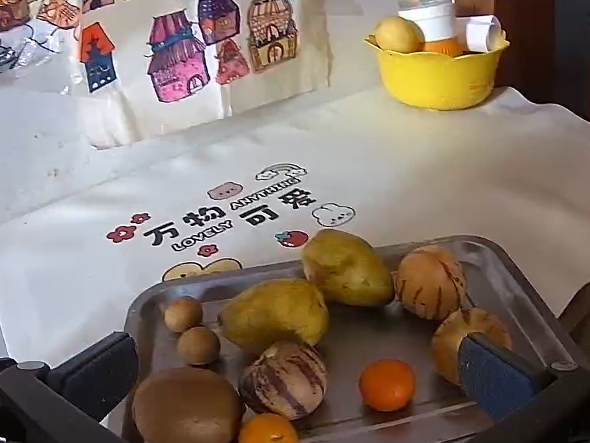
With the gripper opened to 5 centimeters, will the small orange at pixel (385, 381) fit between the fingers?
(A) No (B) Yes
B
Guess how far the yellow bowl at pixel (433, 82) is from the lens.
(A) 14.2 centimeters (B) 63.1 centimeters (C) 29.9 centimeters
B
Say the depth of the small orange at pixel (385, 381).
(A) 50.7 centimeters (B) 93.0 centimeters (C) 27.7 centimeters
C
